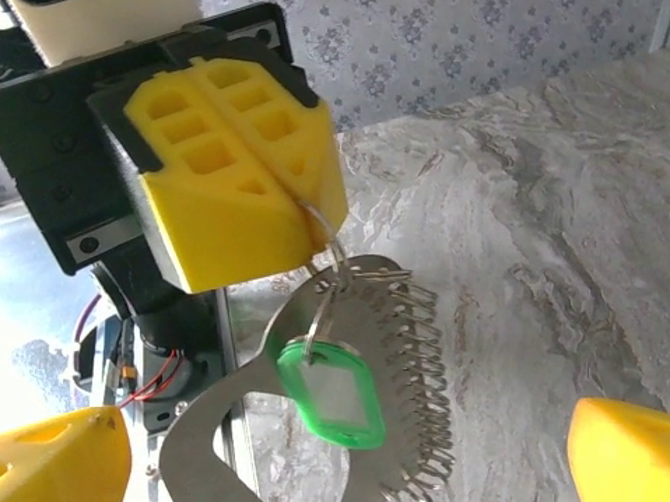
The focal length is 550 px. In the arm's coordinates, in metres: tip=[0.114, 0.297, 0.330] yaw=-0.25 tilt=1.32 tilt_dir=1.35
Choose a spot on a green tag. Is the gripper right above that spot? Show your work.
Green tag: at (337, 395)
Going straight down, the gripper lands: below the picture
Error right in the picture ≈ -0.005 m
Error up in the picture ≈ 0.025 m
Picture right, in the arm's axes = (cos(yaw), sin(yaw)) = (cos(-0.25), sin(-0.25)) = (0.969, -0.247)
Picture up, in the arm's axes = (-sin(yaw), cos(yaw)) = (0.247, 0.969)
Move = error right · picture right + error up · picture up = -0.005 · (0.969, -0.247) + 0.025 · (0.247, 0.969) = (0.001, 0.025) m
New position = tip + move = (0.114, 0.297) + (0.001, 0.025) = (0.115, 0.322) m
Length of the move = √(0.001² + 0.025²) = 0.025 m
Lined up (within 0.02 m)? 0.025 ≥ 0.02, so no
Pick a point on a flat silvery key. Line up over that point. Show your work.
Flat silvery key: at (245, 453)
Going straight down, the gripper lands: below the picture
Error right in the picture ≈ -0.113 m
Error up in the picture ≈ 0.161 m
Picture right, in the arm's axes = (cos(yaw), sin(yaw)) = (cos(-0.25), sin(-0.25)) = (0.969, -0.247)
Picture up, in the arm's axes = (-sin(yaw), cos(yaw)) = (0.247, 0.969)
Move = error right · picture right + error up · picture up = -0.113 · (0.969, -0.247) + 0.161 · (0.247, 0.969) = (-0.070, 0.184) m
New position = tip + move = (0.114, 0.297) + (-0.070, 0.184) = (0.044, 0.481) m
Length of the move = √((-0.070)² + 0.184²) = 0.197 m
Lined up before moving (within 0.02 m)? 0.197 ≥ 0.02, so no
